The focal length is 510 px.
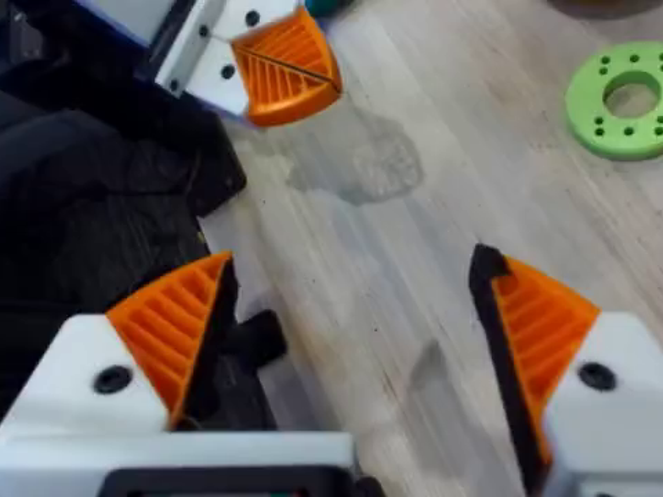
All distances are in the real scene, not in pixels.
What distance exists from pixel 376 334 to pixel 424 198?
0.413 ft

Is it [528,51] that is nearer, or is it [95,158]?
[528,51]

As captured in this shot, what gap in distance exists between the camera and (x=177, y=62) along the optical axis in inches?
12.58

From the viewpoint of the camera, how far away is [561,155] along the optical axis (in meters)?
0.40

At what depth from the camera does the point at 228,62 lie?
321 millimetres

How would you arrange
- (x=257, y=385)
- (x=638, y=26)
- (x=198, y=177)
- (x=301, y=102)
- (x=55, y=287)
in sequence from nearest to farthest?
(x=301, y=102), (x=638, y=26), (x=257, y=385), (x=198, y=177), (x=55, y=287)

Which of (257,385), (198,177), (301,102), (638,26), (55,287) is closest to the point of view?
(301,102)

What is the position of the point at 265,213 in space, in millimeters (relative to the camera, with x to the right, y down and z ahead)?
(-65, -35, 507)

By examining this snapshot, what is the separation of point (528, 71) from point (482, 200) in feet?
0.38

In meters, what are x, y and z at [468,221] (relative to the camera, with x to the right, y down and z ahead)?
(0.114, -0.022, 0.418)

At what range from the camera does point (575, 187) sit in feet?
1.27

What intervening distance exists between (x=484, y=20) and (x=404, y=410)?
1.136ft

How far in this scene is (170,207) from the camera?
5.714ft

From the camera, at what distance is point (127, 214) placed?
5.964 feet

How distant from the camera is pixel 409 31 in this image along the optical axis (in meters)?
0.47

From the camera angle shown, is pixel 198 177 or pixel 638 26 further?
pixel 198 177

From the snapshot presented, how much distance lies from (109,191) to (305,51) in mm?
1767

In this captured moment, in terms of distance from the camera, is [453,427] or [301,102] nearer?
[301,102]

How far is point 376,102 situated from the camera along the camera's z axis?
18.73 inches

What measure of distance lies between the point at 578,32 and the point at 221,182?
1.161ft

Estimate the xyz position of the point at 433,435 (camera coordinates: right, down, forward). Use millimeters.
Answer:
(80, 148, 399)

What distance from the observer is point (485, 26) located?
443 mm

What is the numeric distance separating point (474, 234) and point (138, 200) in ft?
5.31
